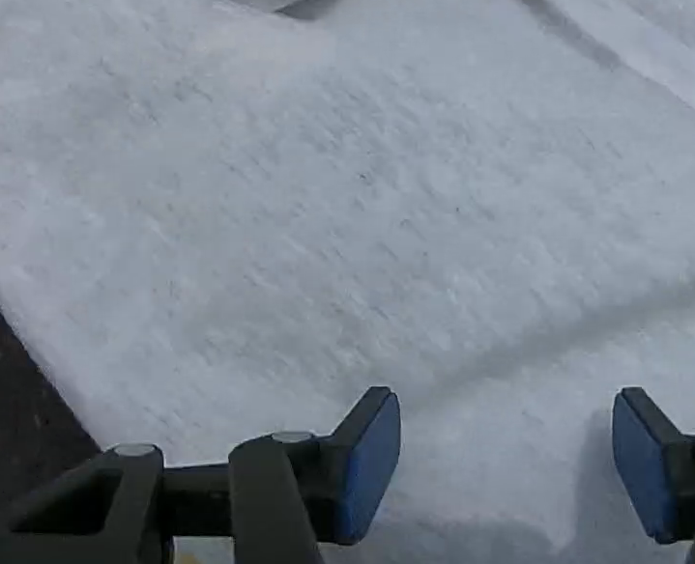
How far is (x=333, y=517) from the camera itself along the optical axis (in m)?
0.097

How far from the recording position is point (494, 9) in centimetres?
23.7

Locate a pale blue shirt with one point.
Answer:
(395, 182)

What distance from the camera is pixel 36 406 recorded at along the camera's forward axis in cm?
16.4

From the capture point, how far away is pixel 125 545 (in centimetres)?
7.5

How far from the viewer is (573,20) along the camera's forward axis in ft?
0.780

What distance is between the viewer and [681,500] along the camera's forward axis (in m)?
0.093

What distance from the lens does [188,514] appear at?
0.330 ft
